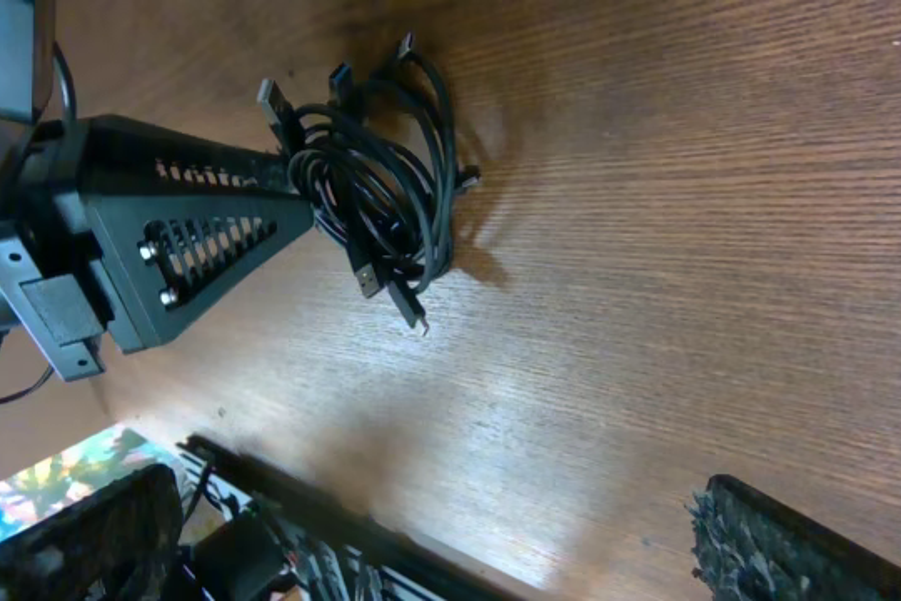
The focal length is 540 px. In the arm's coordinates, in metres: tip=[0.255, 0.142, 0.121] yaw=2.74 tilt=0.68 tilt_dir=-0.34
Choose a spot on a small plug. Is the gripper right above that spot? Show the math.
Small plug: pixel (402, 294)
Where the gripper would land: (687, 268)
Error right in the image ≈ -0.113 m
Error up in the image ≈ -0.037 m
Image right, in the arm's axes = (cos(yaw), sin(yaw)) = (cos(2.74), sin(2.74)) = (-0.920, 0.391)
Image up, in the arm's axes = (-sin(yaw), cos(yaw)) = (-0.391, -0.920)
Move = error right * image right + error up * image up = -0.113 * (-0.920, 0.391) + (-0.037) * (-0.391, -0.920) = (0.118, -0.010) m
Goal = tip + move = (0.255, 0.142) + (0.118, -0.010) = (0.373, 0.132) m
Distance to move = sqrt(0.118^2 + (-0.010)^2) = 0.118 m
Lined up (within 0.02 m)? 0.118 >= 0.02, so no
